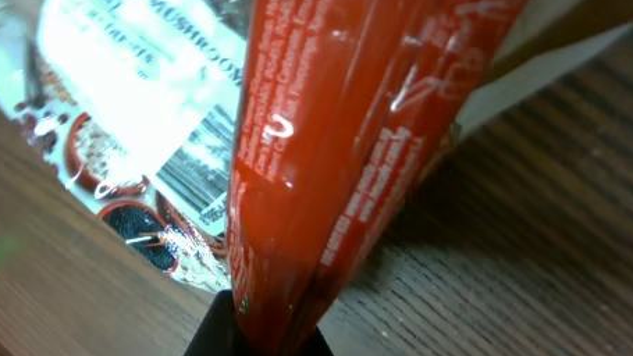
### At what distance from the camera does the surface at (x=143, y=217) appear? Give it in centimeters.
9.3 centimeters from the camera.

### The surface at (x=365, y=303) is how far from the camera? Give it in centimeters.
11.3 centimeters from the camera.

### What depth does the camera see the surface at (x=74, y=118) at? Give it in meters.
Maybe 0.087 meters.

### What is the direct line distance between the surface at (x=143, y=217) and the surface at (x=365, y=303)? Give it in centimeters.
It's about 5.7 centimeters.

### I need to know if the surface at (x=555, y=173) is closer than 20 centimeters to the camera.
yes

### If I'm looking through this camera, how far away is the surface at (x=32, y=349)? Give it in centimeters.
Roughly 20.5 centimeters.

